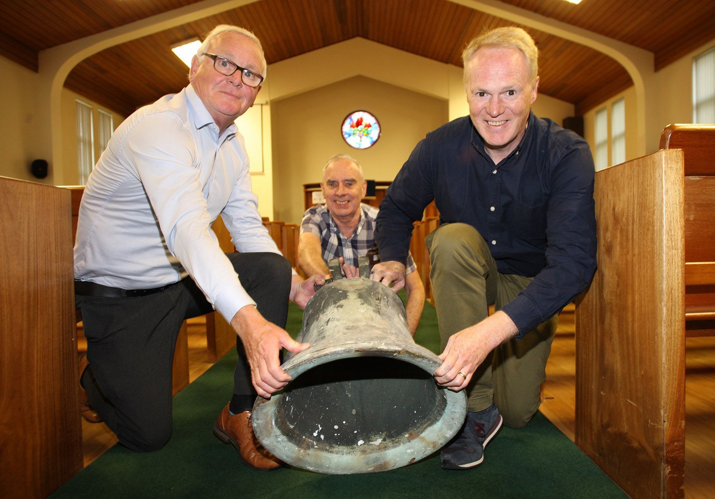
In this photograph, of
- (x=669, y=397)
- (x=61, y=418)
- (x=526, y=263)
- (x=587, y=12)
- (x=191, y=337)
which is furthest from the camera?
(x=587, y=12)

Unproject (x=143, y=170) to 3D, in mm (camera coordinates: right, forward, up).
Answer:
(-582, 1345, 216)

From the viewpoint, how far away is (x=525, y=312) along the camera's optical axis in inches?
47.4

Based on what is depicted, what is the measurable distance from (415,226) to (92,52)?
5603 millimetres

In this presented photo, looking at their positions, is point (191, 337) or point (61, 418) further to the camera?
point (191, 337)

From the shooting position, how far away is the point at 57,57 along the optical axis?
24.7 ft

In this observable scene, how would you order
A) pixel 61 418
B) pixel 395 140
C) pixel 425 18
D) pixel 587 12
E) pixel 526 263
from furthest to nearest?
pixel 395 140 > pixel 425 18 > pixel 587 12 > pixel 526 263 > pixel 61 418

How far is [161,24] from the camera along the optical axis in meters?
7.36

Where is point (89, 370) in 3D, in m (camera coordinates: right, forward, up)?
(-0.98, 1.80, -0.44)

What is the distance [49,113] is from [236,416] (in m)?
7.99

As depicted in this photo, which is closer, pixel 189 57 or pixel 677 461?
pixel 677 461

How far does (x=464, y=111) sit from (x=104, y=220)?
998 cm

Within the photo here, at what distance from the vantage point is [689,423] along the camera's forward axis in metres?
1.82

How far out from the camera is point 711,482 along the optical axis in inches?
53.6

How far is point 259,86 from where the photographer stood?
1761 mm

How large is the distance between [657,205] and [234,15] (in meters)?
8.22

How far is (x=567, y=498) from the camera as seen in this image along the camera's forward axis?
128cm

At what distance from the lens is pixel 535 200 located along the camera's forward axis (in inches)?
62.6

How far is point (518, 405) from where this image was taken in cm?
178

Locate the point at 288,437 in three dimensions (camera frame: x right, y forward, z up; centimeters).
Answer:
(-15, 104, -40)

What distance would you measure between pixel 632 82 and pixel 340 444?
31.9 ft

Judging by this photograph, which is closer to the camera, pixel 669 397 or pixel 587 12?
pixel 669 397

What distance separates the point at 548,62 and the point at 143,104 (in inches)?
312
